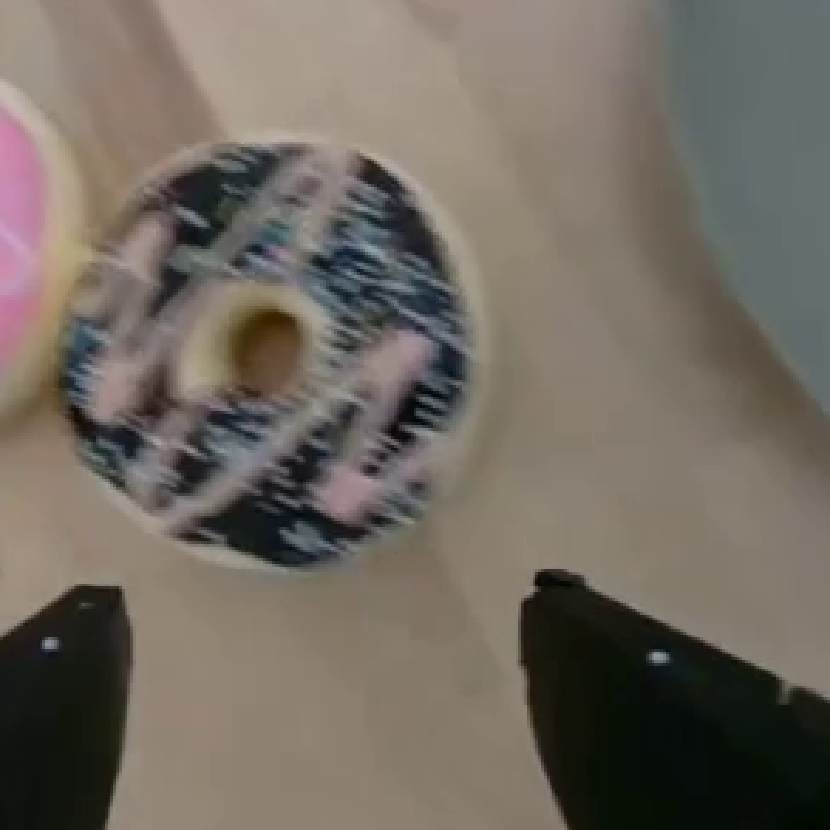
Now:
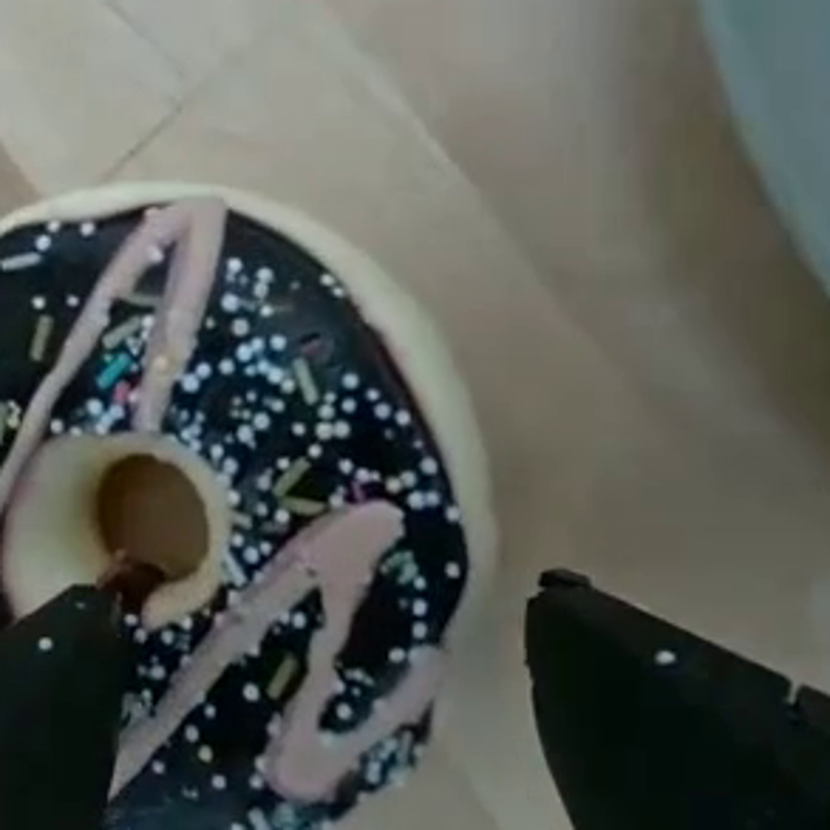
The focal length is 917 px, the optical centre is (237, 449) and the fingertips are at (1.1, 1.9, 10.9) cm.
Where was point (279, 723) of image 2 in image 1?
[333, 464]
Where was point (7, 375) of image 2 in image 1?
[203, 231]
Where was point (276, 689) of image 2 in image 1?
[335, 445]
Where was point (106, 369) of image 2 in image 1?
[269, 237]
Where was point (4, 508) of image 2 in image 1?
[187, 317]
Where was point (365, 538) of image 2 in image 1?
[409, 354]
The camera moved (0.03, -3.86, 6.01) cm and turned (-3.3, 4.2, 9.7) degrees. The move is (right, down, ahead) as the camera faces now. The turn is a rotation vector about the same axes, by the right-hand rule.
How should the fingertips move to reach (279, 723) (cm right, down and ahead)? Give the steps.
Same point in image 1: (333, 464)
Lens distortion: small
Corrected for the turn = (333, 464) rotated by (3.3, -4.2, -9.7) degrees = (263, 401)
Disparity in y = 401 - 723 = -322 px
Pixels from centre = 401 - 449 = -48 px
Depth = (focal length × move down - pixels from centre × move ahead) / disparity = (917 × (-3.86) - (-48) × 6.01) / (-322) = (-3539.62 - (-288.48)) / (-322) = -3251.14 / (-322) = 10.1 cm
Right of the camera = (x - centre x) × depth / focal length = (279 - 237) × 10.1 / 917 = 0.5 cm
Down from the camera = (y - centre y) × depth / focal length = (723 - 449) × 10.1 / 917 = 3.0 cm
Offset = (right, down, depth) - fingertips = (0.5, 3.0, 10.1) - (1.1, 1.9, 10.9) = (-0.6, 1.1, -0.8) cm
Would the fingertips close on that exact spot? yes
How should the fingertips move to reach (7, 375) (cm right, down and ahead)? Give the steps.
Same point in image 1: (203, 231)
Lens distortion: small
Corrected for the turn = (203, 231) rotated by (3.3, -4.2, -9.7) degrees = (93, 188)
Disparity in y = 188 - 375 = -187 px
Pixels from centre = 188 - 449 = -261 px
Depth = (focal length × move down - pixels from centre × move ahead) / disparity = (917 × (-3.86) - (-261) × 6.01) / (-187) = (-3539.62 - (-1568.61)) / (-187) = -1971.01 / (-187) = 10.5 cm
Right of the camera = (x - centre x) × depth / focal length = (7 - 237) × 10.5 / 917 = -2.6 cm
Down from the camera = (y - centre y) × depth / focal length = (375 - 449) × 10.5 / 917 = -0.8 cm
Offset = (right, down, depth) - fingertips = (-2.6, -0.8, 10.5) - (1.1, 1.9, 10.9) = (-3.7, -2.7, -0.4) cm
Would the fingertips close on that exact spot? no
